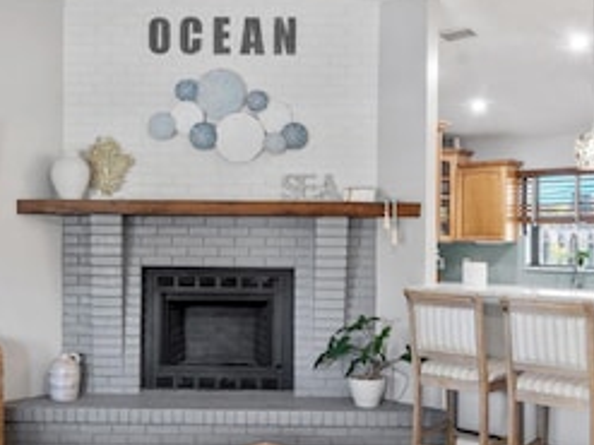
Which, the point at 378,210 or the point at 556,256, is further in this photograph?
the point at 556,256

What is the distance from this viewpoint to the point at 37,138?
4.35 meters

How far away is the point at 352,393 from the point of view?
170 inches

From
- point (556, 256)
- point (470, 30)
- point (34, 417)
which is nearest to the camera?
point (34, 417)

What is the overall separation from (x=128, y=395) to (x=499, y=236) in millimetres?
4309

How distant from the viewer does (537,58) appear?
525 centimetres

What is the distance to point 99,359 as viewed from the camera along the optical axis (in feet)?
14.5

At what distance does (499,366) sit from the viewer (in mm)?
3791

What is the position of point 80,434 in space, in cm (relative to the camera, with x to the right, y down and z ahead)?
(-124, 121, 410)

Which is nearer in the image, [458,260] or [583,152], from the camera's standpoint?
[583,152]

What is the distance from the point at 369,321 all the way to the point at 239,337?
868mm

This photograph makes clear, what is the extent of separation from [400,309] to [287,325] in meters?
0.71

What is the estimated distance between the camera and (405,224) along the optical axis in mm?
4495

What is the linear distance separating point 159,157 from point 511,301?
220 cm

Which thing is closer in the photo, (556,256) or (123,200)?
(123,200)

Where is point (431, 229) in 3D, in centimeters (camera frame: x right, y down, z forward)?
(79, 5, 450)

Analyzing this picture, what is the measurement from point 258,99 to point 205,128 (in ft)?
1.22

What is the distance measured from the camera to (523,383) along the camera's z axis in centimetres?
356

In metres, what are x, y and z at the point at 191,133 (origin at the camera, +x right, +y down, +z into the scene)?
(-0.66, -0.54, 4.48)

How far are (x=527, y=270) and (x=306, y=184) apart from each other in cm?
370

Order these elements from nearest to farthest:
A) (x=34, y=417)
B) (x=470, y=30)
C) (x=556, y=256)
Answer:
(x=34, y=417)
(x=470, y=30)
(x=556, y=256)

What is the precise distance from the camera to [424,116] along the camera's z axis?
14.5 ft

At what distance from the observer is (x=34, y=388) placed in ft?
14.2
